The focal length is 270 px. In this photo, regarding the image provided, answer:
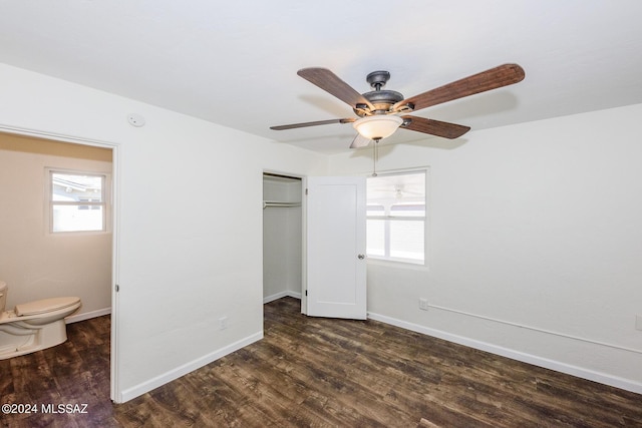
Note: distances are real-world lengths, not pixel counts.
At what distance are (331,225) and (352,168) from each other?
88 cm

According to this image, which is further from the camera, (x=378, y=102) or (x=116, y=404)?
(x=116, y=404)

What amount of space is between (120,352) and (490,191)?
365cm

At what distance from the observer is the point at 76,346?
2.91m

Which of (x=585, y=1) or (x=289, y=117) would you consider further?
(x=289, y=117)

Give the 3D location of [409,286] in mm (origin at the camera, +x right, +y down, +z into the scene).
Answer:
(1116, 908, 3369)

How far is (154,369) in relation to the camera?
7.38ft

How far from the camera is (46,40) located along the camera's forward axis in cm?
137

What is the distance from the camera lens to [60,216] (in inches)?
135

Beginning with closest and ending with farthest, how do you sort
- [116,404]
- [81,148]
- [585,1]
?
[585,1] < [116,404] < [81,148]

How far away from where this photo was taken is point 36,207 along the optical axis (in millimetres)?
3203

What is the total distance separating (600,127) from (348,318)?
10.7 feet

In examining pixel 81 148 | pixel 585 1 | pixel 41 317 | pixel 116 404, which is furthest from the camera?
pixel 81 148

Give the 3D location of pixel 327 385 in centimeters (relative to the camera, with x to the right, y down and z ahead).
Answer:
(6, 146, 229)

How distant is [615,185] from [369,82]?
7.65 ft

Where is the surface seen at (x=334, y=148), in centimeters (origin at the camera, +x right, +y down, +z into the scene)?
(19, -89, 367)

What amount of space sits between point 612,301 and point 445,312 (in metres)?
1.38

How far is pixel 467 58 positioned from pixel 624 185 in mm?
1959

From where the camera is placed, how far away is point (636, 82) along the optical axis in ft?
5.92

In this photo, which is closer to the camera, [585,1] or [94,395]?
[585,1]

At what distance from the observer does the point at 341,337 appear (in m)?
3.16

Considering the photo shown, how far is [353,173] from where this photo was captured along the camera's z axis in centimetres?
387

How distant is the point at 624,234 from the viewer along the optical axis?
224 cm
